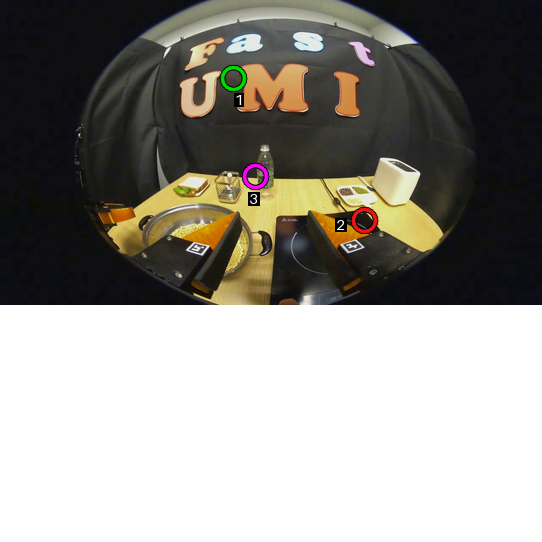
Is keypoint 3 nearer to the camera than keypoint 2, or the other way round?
Keypoint 2 is nearer.
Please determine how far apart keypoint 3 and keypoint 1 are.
650 millimetres
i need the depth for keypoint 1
Approximately 614 millimetres.
